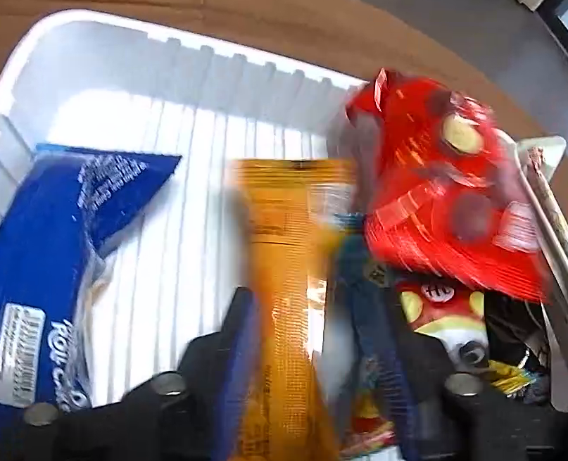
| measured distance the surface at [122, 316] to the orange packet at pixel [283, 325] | 6.2 cm. |
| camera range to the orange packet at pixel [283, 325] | 15.7 cm. |
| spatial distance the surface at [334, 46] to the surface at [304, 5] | 5.5 cm. |
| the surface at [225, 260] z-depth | 18.6 cm. |
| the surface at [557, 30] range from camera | 205.0 cm. |
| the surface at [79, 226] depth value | 14.6 cm. |
